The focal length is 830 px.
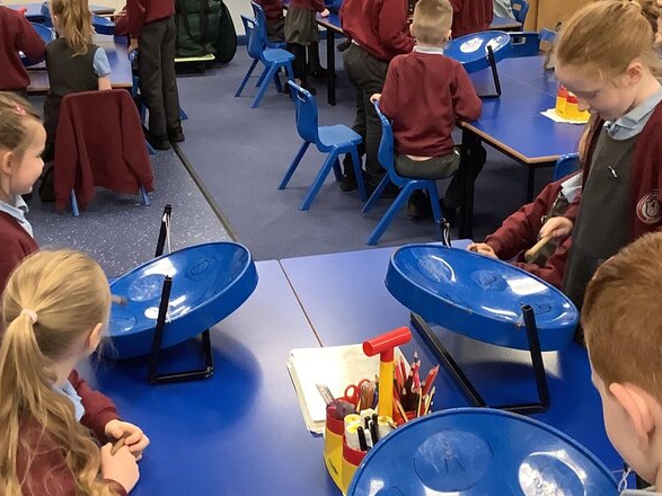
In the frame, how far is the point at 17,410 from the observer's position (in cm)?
133

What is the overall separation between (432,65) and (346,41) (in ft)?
14.0

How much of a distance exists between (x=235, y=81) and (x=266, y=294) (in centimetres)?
548

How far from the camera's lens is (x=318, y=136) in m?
4.47

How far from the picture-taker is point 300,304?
2040 mm

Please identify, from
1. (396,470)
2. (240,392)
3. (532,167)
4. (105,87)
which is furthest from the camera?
(105,87)

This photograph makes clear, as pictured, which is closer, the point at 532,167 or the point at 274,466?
the point at 274,466

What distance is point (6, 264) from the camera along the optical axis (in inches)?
71.9

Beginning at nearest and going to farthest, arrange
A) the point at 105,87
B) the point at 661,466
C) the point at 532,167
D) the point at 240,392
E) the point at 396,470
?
the point at 661,466 → the point at 396,470 → the point at 240,392 → the point at 532,167 → the point at 105,87

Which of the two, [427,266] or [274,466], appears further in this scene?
[427,266]

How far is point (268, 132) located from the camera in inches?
232

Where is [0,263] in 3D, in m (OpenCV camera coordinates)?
(-0.72, 0.03, 1.82)

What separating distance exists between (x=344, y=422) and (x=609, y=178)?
886mm

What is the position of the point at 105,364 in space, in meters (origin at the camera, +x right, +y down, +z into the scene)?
(-0.48, 0.25, 1.78)

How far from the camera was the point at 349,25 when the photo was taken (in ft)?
15.9

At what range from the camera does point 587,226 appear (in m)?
1.93

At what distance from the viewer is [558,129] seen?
3635mm

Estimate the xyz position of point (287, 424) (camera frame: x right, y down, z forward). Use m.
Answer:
(-0.08, 0.34, 1.59)

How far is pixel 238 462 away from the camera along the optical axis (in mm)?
1487

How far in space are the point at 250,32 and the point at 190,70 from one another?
99 centimetres

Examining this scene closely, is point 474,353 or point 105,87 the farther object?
point 105,87

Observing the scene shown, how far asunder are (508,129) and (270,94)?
11.8 feet

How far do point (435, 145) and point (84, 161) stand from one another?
1.83m
